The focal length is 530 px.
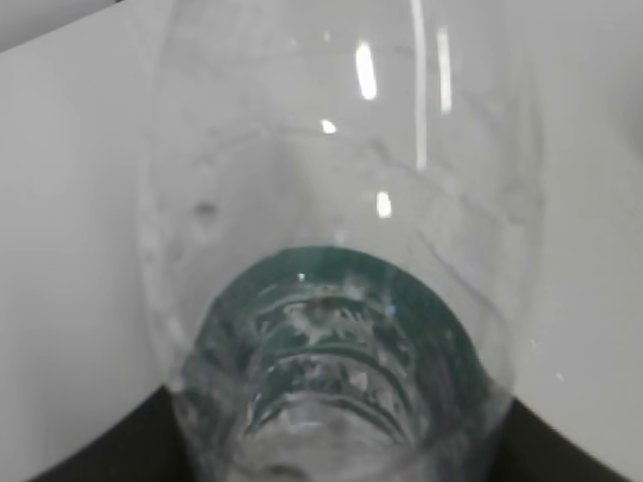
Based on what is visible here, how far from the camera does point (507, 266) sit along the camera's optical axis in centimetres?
23.9

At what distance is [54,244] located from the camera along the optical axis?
0.264 meters

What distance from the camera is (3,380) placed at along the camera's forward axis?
0.238 m

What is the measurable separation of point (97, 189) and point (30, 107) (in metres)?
0.076

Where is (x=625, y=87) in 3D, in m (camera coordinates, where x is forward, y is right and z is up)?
(0.260, 0.150, 0.076)

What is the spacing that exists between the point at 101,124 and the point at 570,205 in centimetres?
24.3

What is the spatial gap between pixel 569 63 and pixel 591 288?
0.122 m

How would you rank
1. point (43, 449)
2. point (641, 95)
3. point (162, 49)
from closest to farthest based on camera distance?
point (43, 449)
point (641, 95)
point (162, 49)

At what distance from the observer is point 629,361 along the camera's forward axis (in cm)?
21.0

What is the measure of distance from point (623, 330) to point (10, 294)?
0.270 meters

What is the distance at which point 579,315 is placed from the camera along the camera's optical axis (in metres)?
0.219

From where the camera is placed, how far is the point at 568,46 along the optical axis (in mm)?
274

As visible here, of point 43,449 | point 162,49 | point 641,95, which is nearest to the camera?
point 43,449

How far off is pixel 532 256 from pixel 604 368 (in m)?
0.053

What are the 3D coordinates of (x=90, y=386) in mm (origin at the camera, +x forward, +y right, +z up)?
(232, -99, -62)

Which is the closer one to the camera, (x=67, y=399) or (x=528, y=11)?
(x=67, y=399)

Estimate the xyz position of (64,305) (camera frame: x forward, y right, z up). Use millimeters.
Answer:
(250, -119, -30)

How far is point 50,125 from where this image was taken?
29.5 centimetres

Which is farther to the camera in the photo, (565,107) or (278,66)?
(278,66)

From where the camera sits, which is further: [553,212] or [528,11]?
[528,11]

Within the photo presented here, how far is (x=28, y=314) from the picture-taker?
0.820 ft

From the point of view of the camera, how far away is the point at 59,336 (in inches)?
9.58

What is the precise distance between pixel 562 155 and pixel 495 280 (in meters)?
0.069
